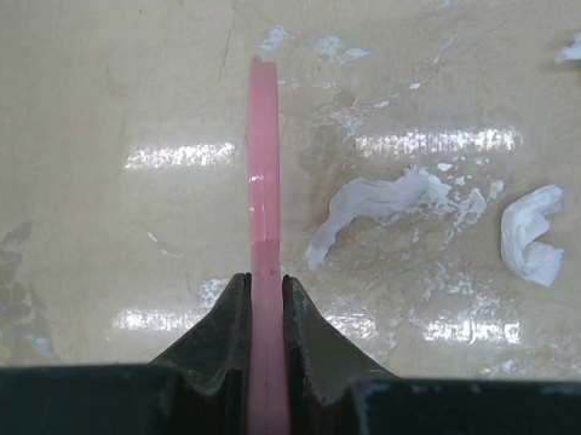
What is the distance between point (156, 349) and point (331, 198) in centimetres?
17.3

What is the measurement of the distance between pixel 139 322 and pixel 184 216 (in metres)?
0.089

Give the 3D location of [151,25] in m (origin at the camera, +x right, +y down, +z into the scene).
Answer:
(-0.097, -0.134, 0.332)

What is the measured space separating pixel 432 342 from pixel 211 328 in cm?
24.2

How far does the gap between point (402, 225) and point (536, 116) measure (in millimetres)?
100

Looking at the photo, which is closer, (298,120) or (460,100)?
(460,100)

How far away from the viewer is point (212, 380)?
0.234 feet

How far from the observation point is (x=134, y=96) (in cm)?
33.8

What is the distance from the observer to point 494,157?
0.955 feet

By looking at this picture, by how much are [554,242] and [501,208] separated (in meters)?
0.036

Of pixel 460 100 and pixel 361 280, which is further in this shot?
pixel 361 280

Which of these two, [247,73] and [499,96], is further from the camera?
[247,73]

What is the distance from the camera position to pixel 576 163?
0.282m

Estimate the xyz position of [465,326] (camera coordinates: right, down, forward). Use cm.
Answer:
(11.1, 6.9, 30.2)

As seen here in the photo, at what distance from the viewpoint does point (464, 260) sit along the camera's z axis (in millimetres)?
299

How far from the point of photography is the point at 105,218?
1.154 ft

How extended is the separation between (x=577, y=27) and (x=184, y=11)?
0.798ft

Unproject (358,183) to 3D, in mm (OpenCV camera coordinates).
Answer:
(44, -22, 309)

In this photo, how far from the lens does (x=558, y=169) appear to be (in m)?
0.284

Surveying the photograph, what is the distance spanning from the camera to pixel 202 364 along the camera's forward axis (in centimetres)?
8.0

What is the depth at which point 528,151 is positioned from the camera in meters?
0.287
